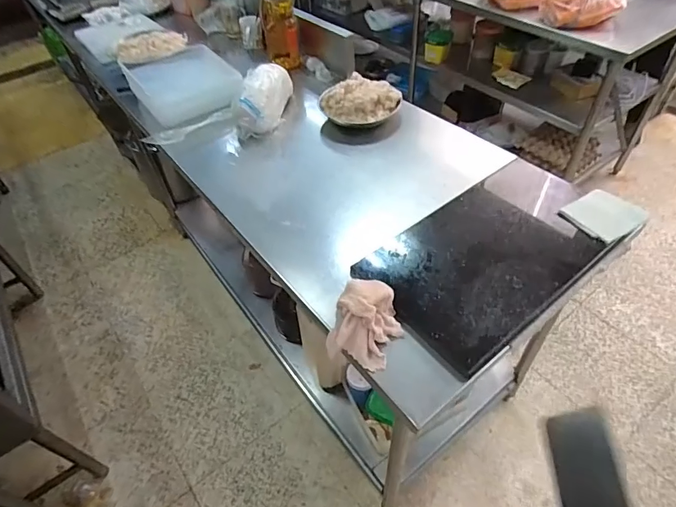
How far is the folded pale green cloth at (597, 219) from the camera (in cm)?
90.9
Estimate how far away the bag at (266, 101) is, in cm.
130.7
